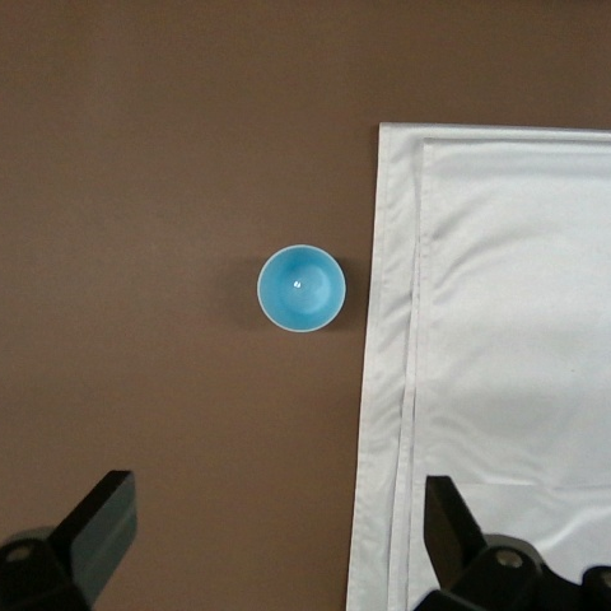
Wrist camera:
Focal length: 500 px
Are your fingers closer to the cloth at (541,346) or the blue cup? The blue cup
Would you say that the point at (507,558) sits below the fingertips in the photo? Yes
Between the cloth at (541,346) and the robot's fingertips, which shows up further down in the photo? The robot's fingertips
